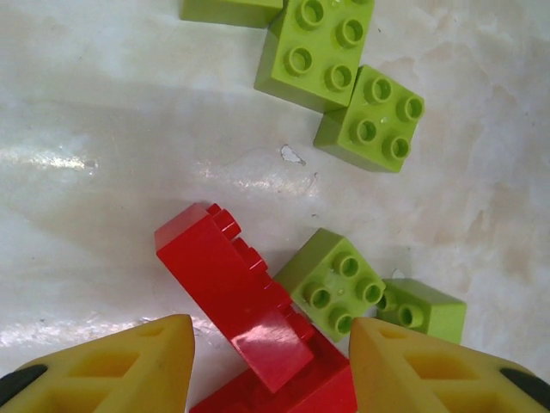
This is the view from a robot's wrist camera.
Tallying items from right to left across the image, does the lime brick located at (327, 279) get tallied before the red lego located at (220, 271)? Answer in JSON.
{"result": "yes"}
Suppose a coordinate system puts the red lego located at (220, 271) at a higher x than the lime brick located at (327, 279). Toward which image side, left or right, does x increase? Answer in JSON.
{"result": "left"}
